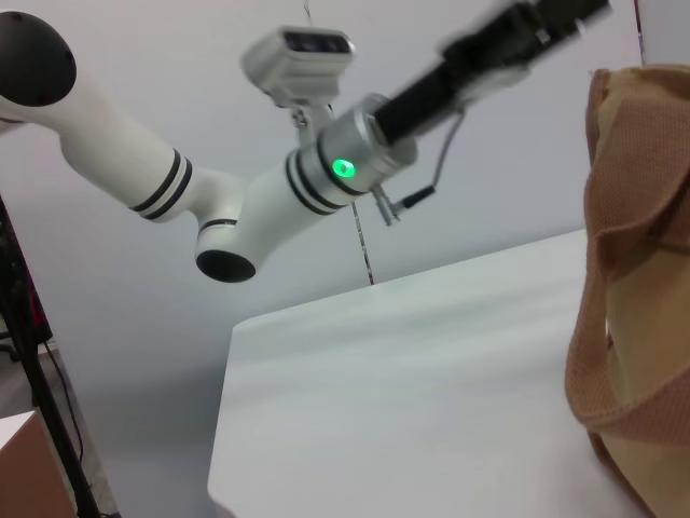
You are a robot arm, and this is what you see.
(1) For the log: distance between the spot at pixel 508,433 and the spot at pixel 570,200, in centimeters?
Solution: approximately 48.2 centimeters
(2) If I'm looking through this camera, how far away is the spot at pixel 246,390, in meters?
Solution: approximately 0.703 meters
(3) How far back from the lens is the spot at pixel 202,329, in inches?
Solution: approximately 36.1 inches
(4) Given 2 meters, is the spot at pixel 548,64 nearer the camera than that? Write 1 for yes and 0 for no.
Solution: 1
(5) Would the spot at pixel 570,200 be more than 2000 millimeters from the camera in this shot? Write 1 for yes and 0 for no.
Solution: 0
